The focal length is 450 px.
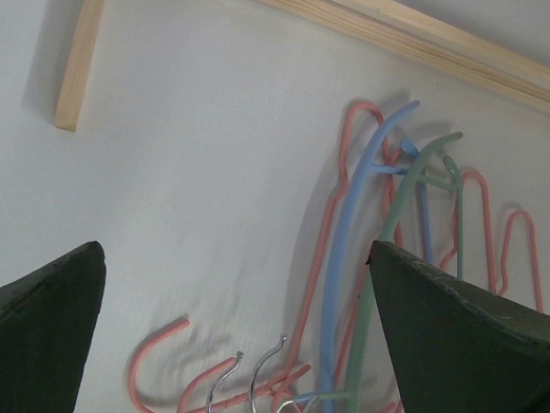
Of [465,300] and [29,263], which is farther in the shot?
[29,263]

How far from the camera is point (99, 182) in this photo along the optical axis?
278mm

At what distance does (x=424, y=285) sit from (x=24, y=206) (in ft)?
0.778

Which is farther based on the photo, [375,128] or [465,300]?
[375,128]

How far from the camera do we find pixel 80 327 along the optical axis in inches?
4.82

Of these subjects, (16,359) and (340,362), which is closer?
(16,359)

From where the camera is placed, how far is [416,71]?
15.92 inches

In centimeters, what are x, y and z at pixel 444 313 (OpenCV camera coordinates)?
(3.6, 2.2, 9.8)

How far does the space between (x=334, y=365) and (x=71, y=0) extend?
310mm

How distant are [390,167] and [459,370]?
0.967ft

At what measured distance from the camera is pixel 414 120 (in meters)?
0.397

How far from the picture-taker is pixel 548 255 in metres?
0.450

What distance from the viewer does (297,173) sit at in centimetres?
34.1

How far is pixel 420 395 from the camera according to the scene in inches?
4.43

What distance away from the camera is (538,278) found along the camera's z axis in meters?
0.440

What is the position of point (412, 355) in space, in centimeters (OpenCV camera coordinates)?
(3.4, 3.8, 11.8)

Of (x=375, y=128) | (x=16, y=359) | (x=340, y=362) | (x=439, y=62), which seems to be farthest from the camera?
(x=439, y=62)

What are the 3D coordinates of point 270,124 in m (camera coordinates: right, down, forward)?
(-0.004, -0.061, 0.336)

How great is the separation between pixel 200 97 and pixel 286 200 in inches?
3.78

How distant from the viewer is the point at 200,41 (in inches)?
12.56

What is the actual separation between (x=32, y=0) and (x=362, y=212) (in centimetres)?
27.5

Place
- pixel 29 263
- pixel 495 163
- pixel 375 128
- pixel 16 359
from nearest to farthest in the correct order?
pixel 16 359, pixel 29 263, pixel 375 128, pixel 495 163

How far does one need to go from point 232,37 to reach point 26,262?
0.208 metres
